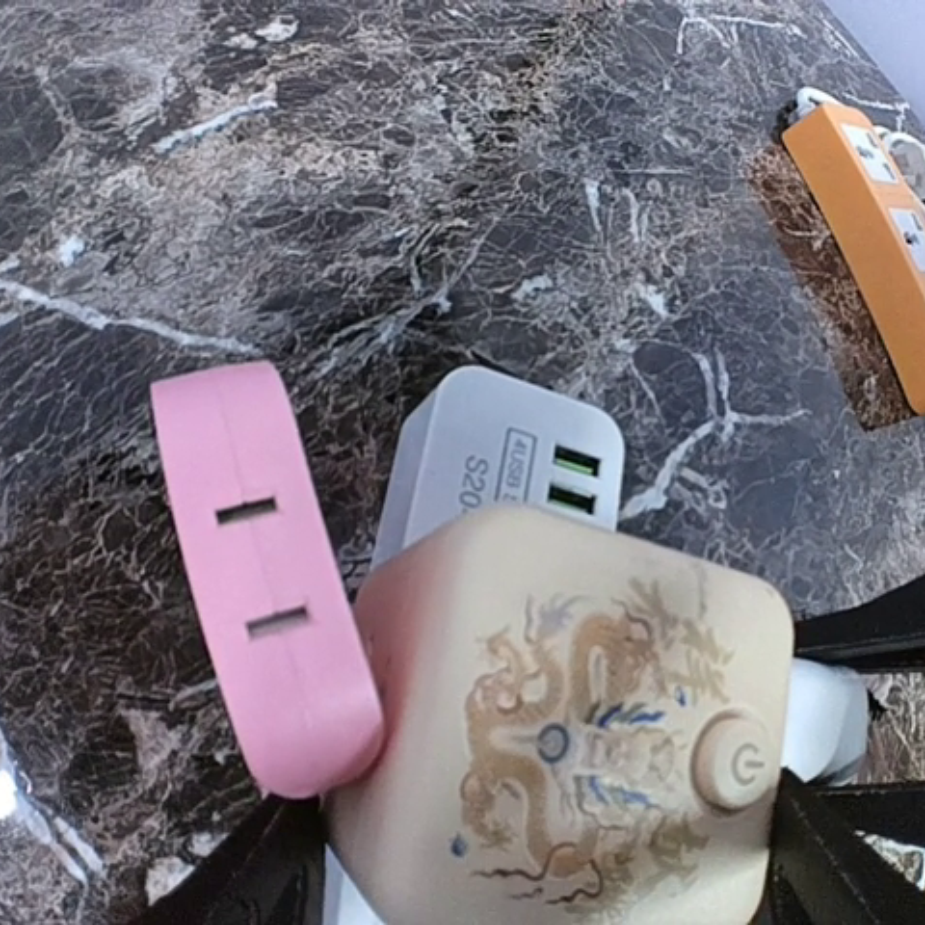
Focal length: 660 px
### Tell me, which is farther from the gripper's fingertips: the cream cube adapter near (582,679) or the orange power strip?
The orange power strip.

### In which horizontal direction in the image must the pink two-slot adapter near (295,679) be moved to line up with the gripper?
Right.

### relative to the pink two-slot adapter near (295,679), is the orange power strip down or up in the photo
Up.

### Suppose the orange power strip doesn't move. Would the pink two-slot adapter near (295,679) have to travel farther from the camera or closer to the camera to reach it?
Farther.

